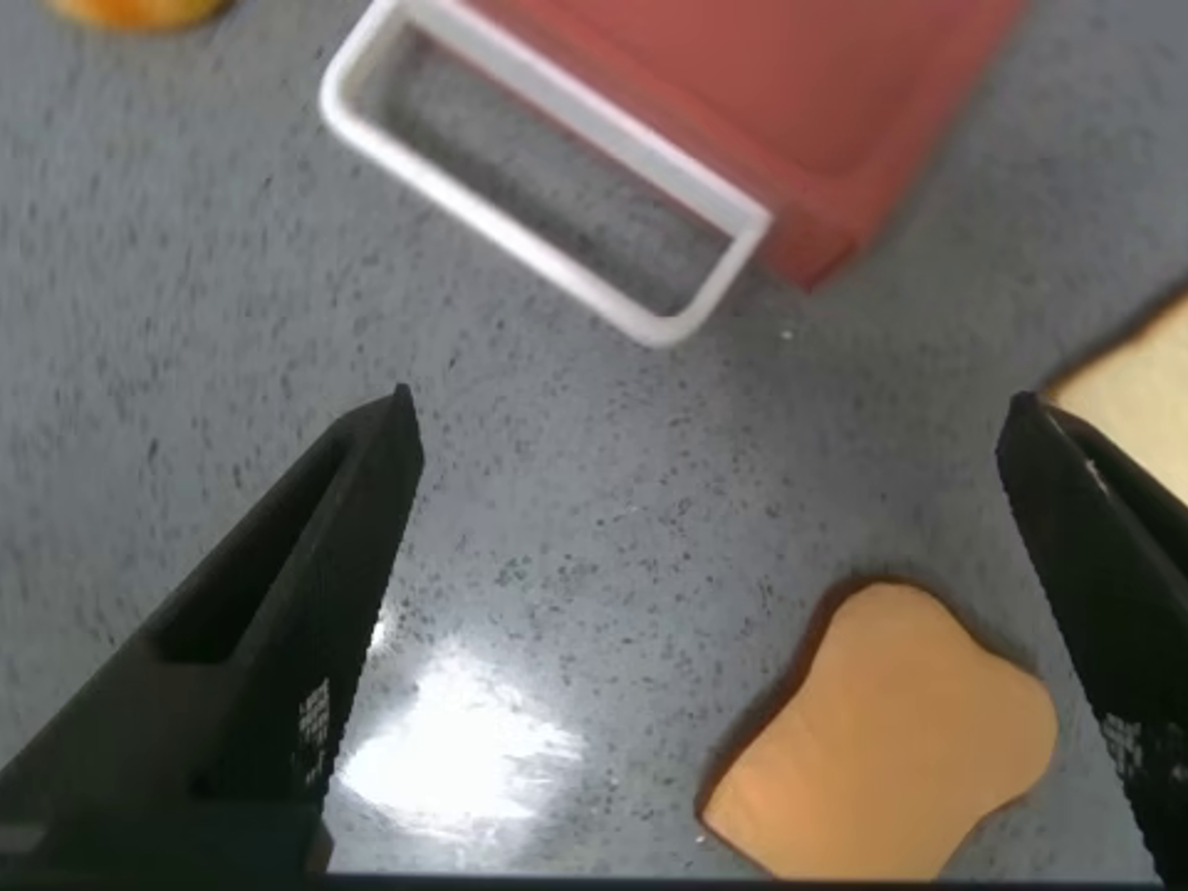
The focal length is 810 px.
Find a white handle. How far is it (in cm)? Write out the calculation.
Position in the image: (496, 223)
Endpoints: (487, 236), (587, 89)
Size in pixels = √((587 - 487)² + (236 - 89)²) = 178 px
Real size ≈ 5.6 cm
Distance from the camera = focal length · real size / size in pixels = 810 · 5.6 / 178 = 25.5 cm
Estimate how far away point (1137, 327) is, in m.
0.314
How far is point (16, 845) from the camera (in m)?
0.062
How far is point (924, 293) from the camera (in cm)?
31.2
